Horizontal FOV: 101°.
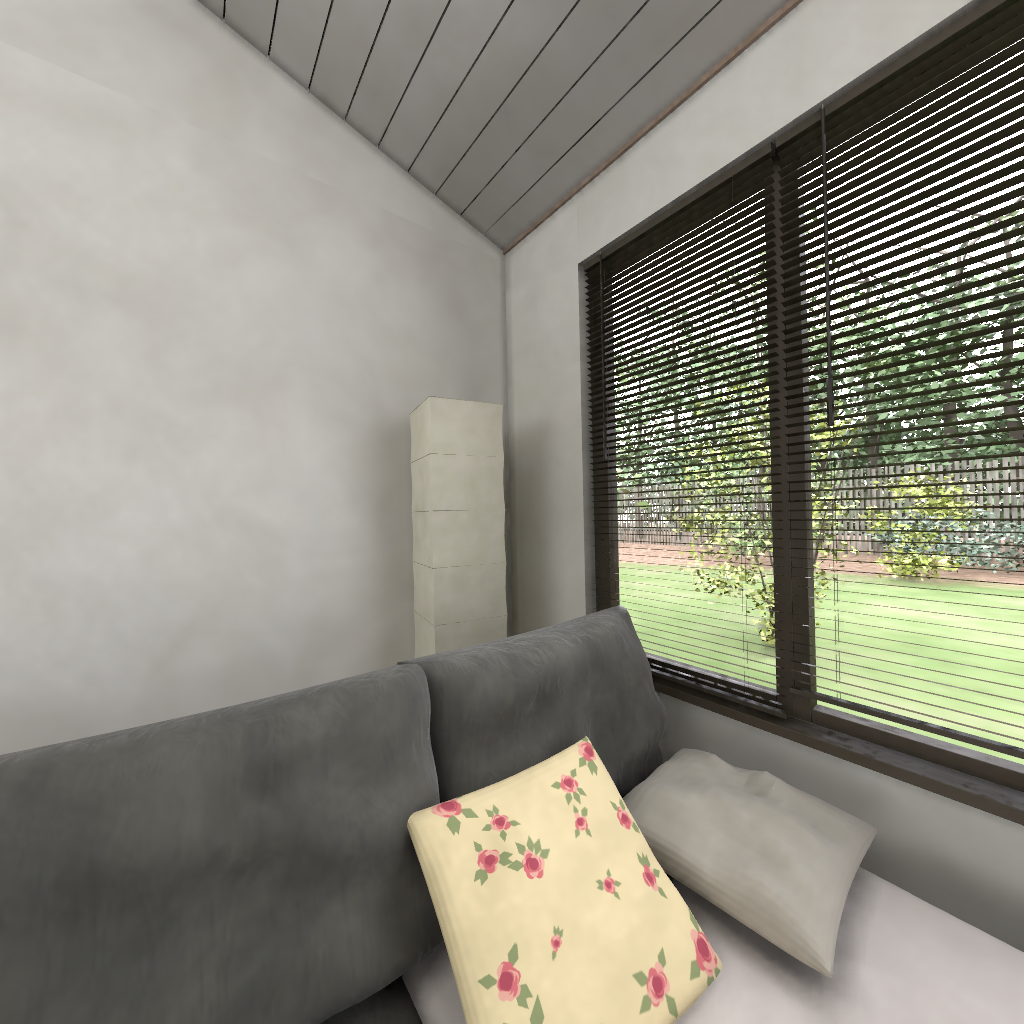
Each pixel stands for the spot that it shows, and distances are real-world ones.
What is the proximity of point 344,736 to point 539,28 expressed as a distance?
198.4cm

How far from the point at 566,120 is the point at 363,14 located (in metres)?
0.720

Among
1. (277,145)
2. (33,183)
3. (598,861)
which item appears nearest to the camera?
(598,861)

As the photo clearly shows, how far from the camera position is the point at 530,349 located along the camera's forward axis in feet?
6.597

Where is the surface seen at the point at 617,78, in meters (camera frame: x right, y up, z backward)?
(0.345, 1.418, -1.361)

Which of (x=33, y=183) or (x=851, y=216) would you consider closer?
(x=851, y=216)

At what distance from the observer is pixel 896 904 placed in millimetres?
758

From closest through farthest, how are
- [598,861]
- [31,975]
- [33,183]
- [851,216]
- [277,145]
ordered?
[31,975] → [598,861] → [851,216] → [33,183] → [277,145]

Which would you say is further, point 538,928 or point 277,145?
point 277,145

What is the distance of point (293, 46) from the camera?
1.465 meters

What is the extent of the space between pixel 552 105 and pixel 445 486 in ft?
4.602

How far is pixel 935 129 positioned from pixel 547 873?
169.8cm

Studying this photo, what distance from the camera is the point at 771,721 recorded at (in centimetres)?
118.7

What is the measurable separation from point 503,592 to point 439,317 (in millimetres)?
1288

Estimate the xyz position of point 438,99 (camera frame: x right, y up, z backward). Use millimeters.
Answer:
(-271, 1519, -1532)

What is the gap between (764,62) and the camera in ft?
3.877

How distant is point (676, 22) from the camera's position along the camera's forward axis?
1.206 m

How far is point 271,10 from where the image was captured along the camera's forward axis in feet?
4.521

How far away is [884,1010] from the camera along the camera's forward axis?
598 mm

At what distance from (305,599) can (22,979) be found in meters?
1.159

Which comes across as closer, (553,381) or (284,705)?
(284,705)

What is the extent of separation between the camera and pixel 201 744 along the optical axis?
1.933 feet

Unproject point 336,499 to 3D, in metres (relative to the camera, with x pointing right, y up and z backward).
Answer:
(-0.690, 0.049, -1.636)
